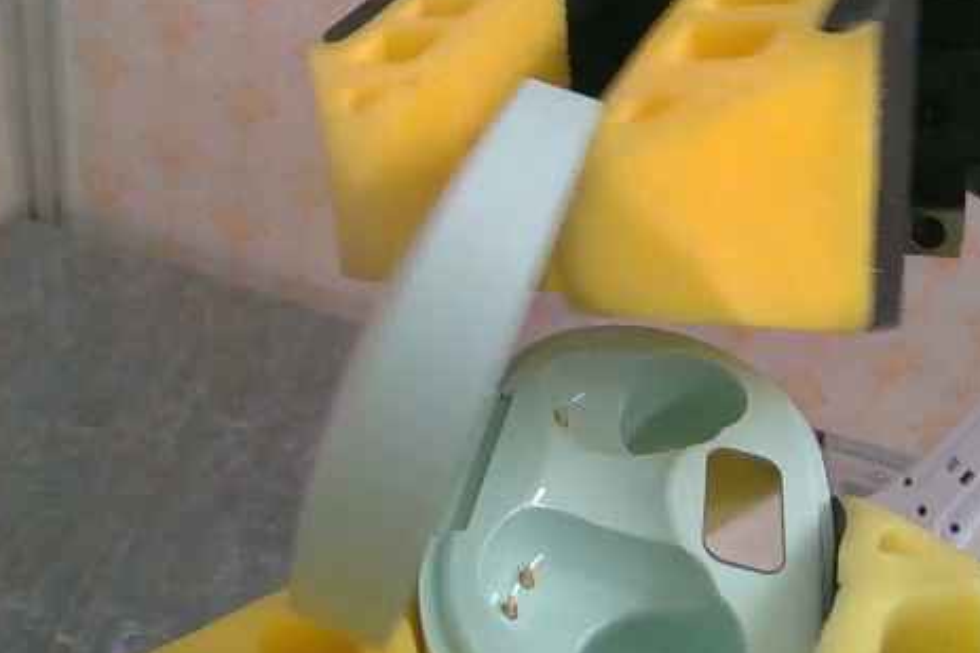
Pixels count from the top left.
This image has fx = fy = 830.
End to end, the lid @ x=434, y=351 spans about 2.0 inches.
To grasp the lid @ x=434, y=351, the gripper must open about 0.4 inches.
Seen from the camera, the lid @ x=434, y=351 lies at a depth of 2.3 inches.
